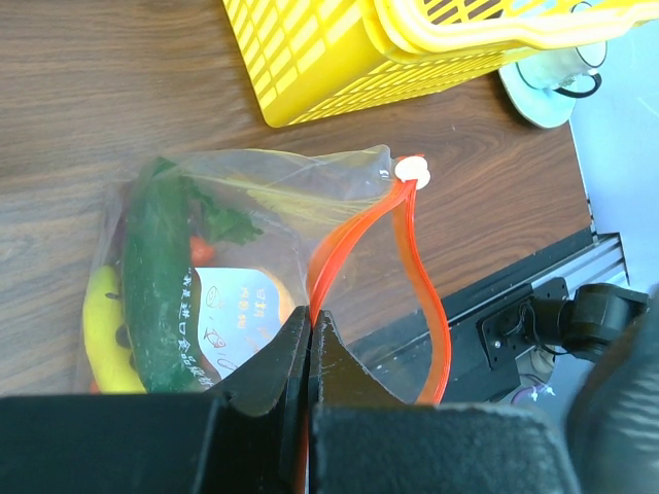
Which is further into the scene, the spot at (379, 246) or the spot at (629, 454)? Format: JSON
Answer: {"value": "spot at (379, 246)"}
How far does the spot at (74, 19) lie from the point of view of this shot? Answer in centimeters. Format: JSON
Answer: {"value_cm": 32.2}
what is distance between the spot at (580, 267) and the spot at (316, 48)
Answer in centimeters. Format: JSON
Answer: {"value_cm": 58.8}
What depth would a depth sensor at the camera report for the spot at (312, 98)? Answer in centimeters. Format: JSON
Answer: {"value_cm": 31.0}
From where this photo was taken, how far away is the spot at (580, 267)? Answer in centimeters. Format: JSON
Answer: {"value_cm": 65.2}
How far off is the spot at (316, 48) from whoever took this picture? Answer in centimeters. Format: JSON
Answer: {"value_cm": 26.7}
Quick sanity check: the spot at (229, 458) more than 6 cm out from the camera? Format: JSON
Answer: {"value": false}
